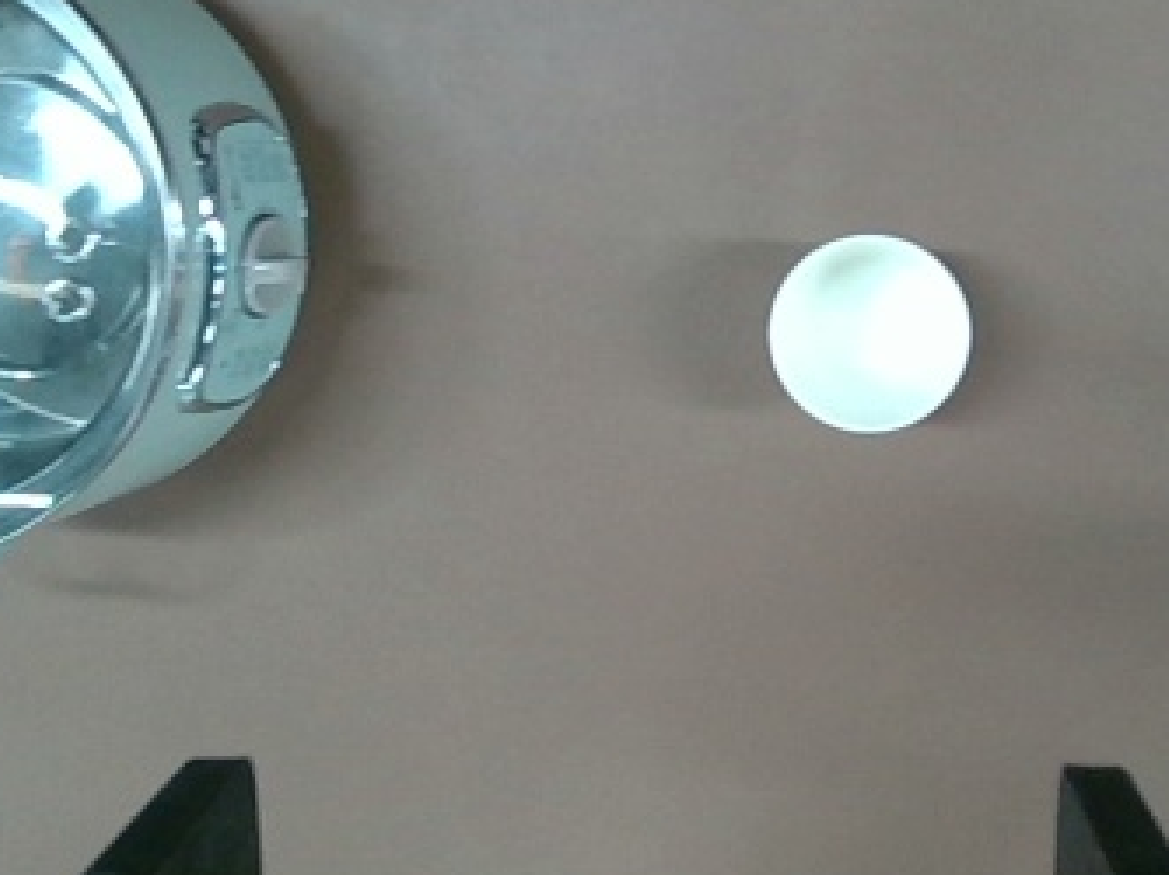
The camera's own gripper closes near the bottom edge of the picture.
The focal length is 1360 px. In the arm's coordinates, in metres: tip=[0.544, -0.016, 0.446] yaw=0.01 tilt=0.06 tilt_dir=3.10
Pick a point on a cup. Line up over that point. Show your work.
Cup: at (866, 320)
Going straight down, the gripper lands at: (779, 378)
Gap right in the picture ~ 0.037 m
Gap up in the picture ~ 0.031 m
Picture right, in the arm's axes = (cos(yaw), sin(yaw)) = (cos(0.01), sin(0.01)) = (1.000, 0.010)
Picture up, in the arm's axes = (-sin(yaw), cos(yaw)) = (-0.010, 1.000)
Move = gap right * picture right + gap up * picture up = 0.037 * (1.000, 0.010) + 0.031 * (-0.010, 1.000) = (0.037, 0.031) m
Goal = tip + move = (0.544, -0.016) + (0.037, 0.031) = (0.581, 0.015) m
Length of the move = sqrt(0.037**2 + 0.031**2) = 0.048 m
Already lined up (within 0.02 m)? 0.048 >= 0.02, so no
